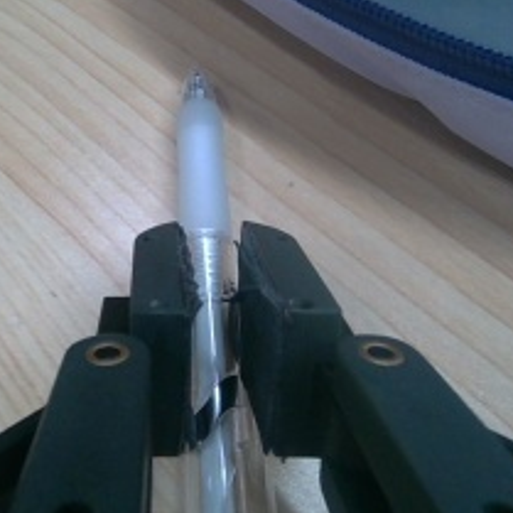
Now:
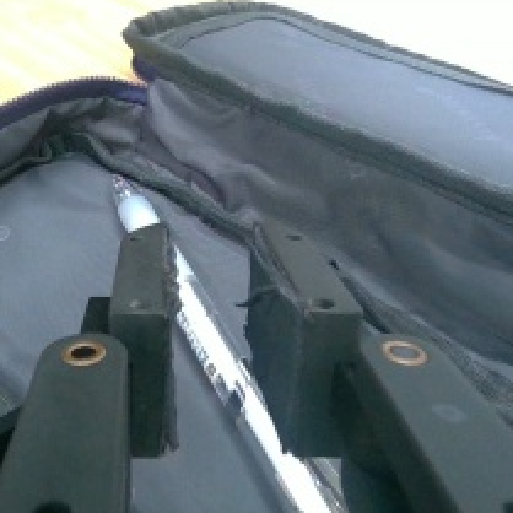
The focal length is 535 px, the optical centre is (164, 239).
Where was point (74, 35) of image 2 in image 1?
out of view
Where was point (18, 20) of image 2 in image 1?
out of view
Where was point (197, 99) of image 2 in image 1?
out of view
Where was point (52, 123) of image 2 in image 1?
out of view
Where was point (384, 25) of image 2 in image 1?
out of view
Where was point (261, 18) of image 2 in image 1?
out of view
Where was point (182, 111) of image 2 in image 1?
out of view
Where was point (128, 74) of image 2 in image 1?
out of view
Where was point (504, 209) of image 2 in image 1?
out of view
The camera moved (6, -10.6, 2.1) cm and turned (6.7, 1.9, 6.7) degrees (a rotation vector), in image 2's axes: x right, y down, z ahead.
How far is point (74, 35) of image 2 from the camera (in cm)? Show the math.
Match in image 1: out of view, so can't triangulate
Depth by eye ≈ 28.0 cm
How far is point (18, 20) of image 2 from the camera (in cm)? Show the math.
Match in image 1: out of view, so can't triangulate
Depth by eye ≈ 29.4 cm
